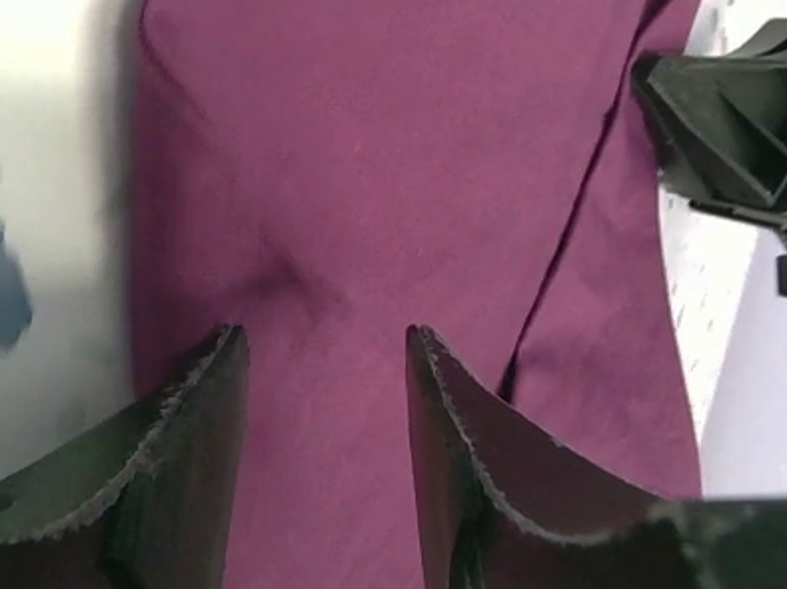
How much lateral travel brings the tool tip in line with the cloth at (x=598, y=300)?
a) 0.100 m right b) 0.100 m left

a

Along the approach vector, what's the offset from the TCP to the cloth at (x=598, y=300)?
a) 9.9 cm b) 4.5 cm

a

